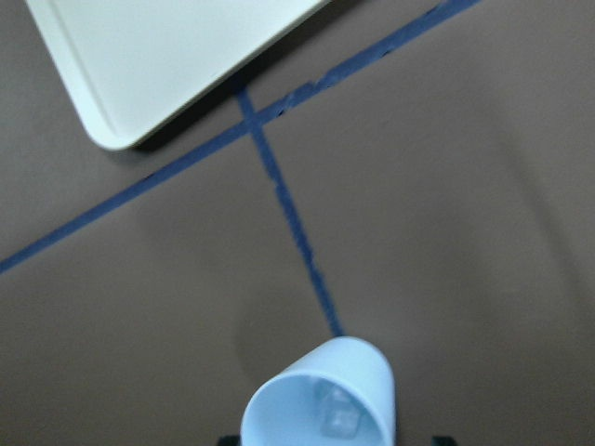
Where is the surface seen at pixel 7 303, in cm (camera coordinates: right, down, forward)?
(-25.9, 7.3, 38.2)

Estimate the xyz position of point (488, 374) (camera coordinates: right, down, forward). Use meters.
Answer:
(0.114, 0.092, 0.257)

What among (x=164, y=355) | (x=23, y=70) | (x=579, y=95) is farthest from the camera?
(x=23, y=70)

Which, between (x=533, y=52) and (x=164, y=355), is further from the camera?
(x=164, y=355)

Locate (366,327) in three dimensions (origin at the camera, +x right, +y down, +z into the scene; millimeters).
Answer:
(44, 69, 279)

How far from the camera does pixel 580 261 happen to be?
238mm

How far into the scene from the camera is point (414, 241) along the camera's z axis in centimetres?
26.6

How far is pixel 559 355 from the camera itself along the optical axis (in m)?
0.24

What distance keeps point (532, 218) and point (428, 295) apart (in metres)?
0.07

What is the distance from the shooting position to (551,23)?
9.25 inches

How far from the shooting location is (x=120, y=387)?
0.35m

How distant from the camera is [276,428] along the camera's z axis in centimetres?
23.8

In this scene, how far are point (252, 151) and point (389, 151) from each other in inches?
3.66

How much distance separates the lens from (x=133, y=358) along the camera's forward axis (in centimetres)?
34.1

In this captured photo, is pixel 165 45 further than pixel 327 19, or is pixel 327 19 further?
pixel 165 45

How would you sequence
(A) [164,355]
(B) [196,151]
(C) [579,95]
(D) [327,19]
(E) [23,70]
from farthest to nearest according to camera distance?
(E) [23,70] → (A) [164,355] → (B) [196,151] → (D) [327,19] → (C) [579,95]

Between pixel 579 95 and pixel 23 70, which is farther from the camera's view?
pixel 23 70

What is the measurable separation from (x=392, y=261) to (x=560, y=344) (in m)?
0.10

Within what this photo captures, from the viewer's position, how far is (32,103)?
358 mm

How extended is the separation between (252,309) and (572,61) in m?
0.25

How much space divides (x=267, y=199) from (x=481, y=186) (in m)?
0.14

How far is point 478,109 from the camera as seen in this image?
250mm

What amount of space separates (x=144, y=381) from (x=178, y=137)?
193 millimetres
